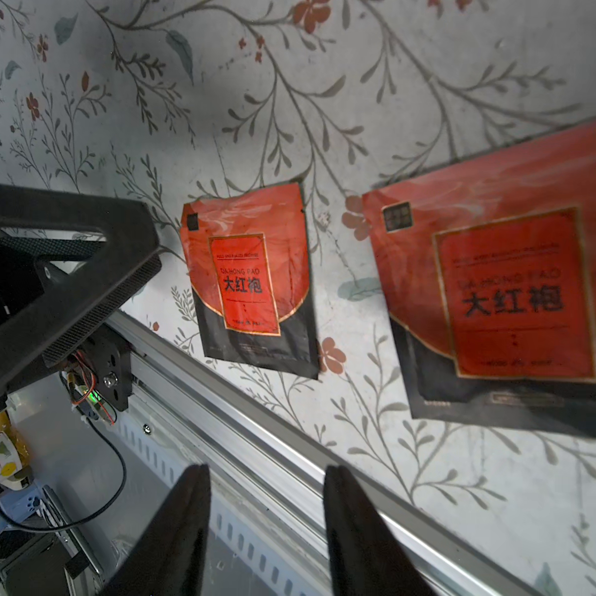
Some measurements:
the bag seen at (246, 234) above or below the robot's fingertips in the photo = Above.
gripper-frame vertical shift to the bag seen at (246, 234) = Up 3.7 centimeters.
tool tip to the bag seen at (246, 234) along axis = 9.9 centimeters.
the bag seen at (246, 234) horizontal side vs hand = Left.
